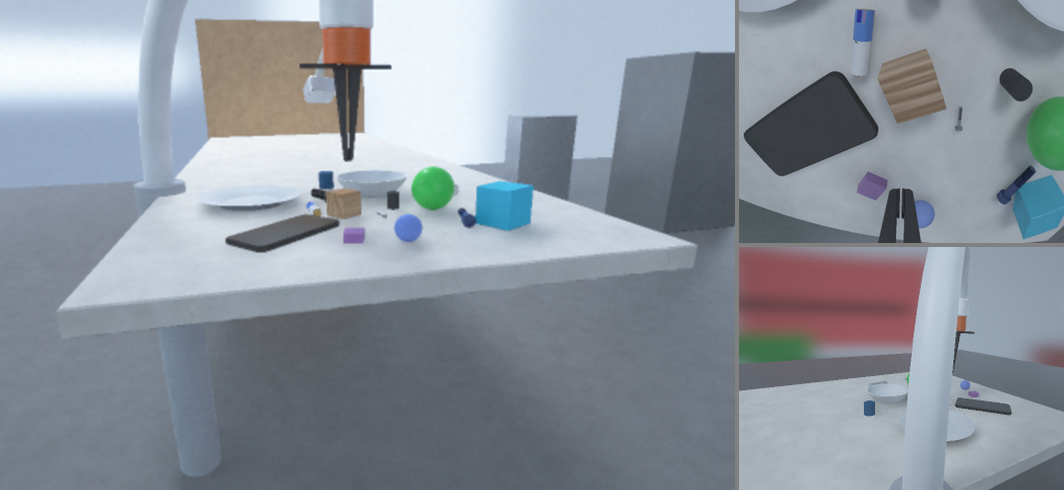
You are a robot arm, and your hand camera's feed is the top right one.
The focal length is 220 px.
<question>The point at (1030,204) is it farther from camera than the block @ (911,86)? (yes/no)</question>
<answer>yes</answer>
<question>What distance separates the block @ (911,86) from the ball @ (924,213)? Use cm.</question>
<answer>15.5 cm</answer>
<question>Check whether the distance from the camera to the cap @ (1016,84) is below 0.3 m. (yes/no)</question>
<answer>yes</answer>
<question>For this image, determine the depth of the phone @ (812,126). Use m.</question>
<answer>0.191 m</answer>
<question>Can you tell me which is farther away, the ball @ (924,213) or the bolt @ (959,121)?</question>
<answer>the ball</answer>
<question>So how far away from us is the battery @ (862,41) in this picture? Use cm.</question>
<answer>14.6 cm</answer>
